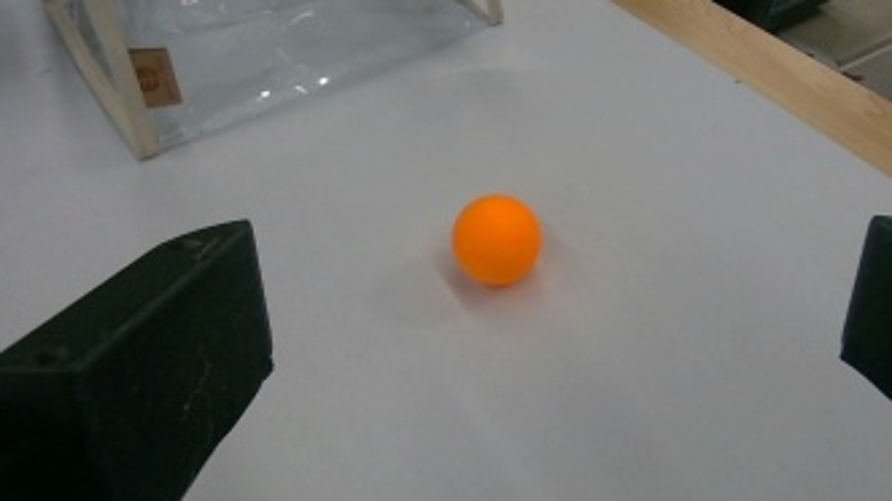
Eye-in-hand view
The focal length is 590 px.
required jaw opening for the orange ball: 3.7 cm.
